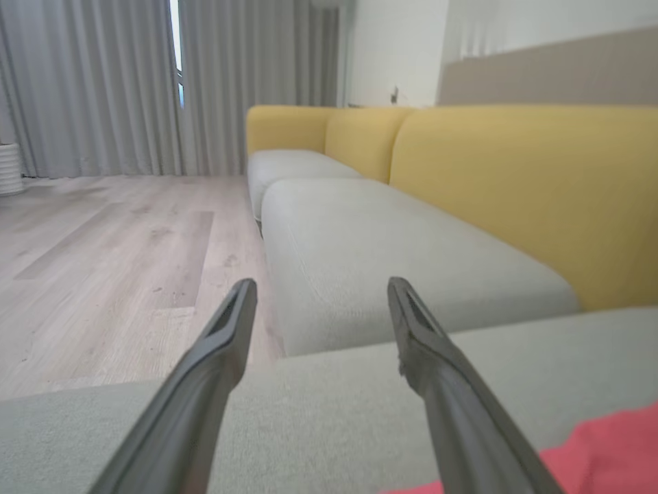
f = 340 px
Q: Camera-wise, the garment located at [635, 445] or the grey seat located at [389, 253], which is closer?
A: garment
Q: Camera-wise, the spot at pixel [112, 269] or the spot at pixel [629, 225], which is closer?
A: spot at pixel [629, 225]
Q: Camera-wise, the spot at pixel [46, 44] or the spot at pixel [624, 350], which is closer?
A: spot at pixel [624, 350]
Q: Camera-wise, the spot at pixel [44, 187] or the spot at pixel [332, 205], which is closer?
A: spot at pixel [332, 205]
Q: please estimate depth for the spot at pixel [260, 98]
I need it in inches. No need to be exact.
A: 129
